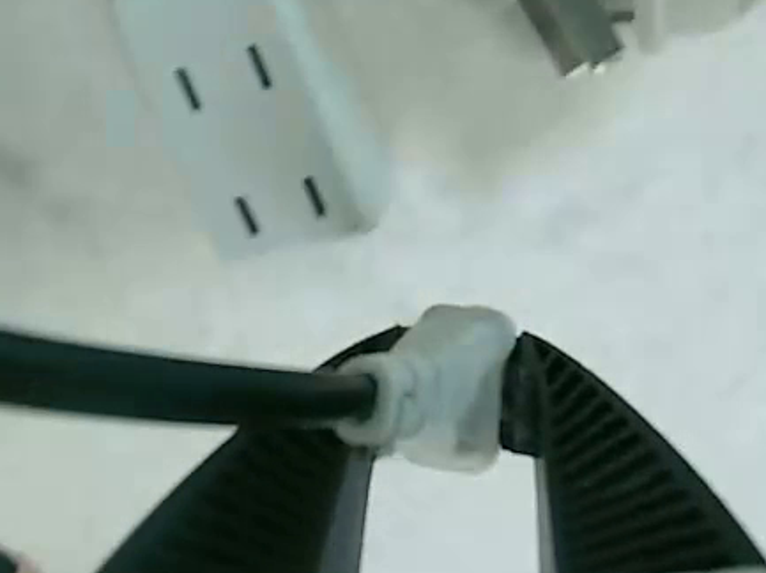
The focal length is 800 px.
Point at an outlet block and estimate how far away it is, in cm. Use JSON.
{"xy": [253, 121], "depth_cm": 11.9}
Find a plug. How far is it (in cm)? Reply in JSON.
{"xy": [448, 388], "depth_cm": 11.9}
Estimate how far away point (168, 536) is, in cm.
8.7
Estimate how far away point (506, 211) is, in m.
0.15
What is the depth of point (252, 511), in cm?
9.2
